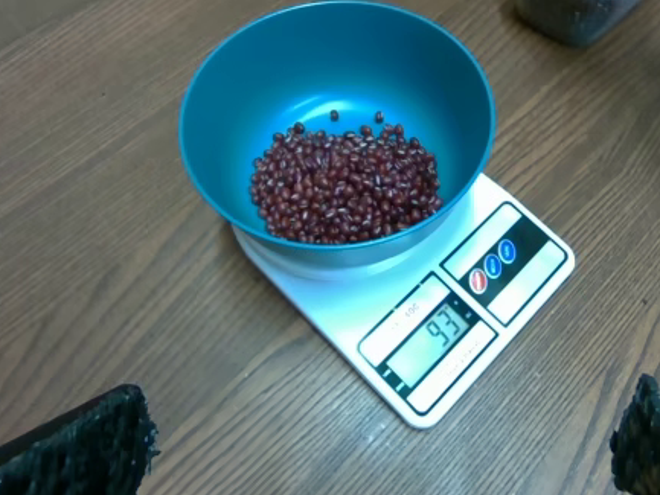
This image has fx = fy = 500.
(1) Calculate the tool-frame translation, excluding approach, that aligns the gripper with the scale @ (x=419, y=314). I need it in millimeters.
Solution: Right by 16 mm, down by 99 mm
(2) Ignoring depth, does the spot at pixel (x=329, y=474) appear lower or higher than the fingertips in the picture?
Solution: Lower
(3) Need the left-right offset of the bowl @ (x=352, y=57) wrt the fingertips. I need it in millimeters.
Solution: Left by 27 mm
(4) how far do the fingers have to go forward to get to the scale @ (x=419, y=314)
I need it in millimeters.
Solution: Approximately 176 mm
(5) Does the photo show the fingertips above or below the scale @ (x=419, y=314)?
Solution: Below
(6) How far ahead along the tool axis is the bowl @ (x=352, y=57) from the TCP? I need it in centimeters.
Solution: Approximately 27.4 cm
